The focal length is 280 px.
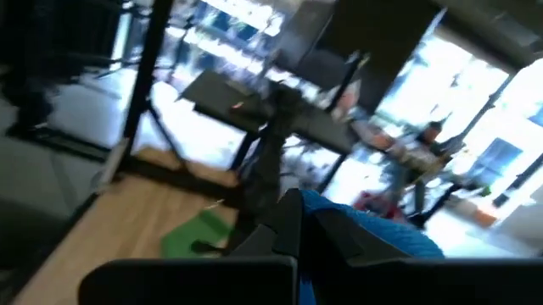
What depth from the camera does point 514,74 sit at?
11.314 ft

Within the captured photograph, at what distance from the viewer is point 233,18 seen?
9.213 feet

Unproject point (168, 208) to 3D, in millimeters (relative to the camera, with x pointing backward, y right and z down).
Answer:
(-732, -290, 149)

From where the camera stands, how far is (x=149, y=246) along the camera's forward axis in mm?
615

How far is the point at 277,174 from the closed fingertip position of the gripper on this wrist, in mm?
424

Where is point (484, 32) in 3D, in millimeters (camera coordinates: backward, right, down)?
(-3069, 2340, -1366)

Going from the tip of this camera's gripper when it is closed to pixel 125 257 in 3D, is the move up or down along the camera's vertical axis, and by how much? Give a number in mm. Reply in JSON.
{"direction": "down", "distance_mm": 199}

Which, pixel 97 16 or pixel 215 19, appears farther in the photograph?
pixel 215 19

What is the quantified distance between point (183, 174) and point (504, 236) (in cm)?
505.2

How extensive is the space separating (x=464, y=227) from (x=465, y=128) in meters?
1.391

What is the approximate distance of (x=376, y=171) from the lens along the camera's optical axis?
3.712 m

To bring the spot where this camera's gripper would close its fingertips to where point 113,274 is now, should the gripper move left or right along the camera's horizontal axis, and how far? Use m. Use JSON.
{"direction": "left", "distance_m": 0.032}

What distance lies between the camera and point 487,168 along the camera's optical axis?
386.8 centimetres

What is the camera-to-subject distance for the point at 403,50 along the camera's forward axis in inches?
130.70

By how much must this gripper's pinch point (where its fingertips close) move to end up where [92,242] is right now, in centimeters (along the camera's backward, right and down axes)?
(-45.4, -39.2, 16.7)

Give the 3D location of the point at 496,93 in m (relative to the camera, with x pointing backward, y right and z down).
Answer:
(-3.575, 2.893, -0.787)

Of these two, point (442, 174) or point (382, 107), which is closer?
point (442, 174)

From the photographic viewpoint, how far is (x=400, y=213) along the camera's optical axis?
10.377 ft

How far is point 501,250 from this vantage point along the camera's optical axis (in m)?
3.670

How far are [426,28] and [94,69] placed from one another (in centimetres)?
368.3

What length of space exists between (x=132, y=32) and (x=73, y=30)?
615 mm

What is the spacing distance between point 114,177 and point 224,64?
251.5cm

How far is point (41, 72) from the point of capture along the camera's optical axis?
223.6 cm

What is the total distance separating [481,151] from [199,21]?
4.113 m

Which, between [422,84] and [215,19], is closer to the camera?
[215,19]

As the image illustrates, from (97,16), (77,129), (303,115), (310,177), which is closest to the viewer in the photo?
(303,115)

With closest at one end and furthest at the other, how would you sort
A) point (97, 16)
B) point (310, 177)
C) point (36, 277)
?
point (36, 277) < point (97, 16) < point (310, 177)
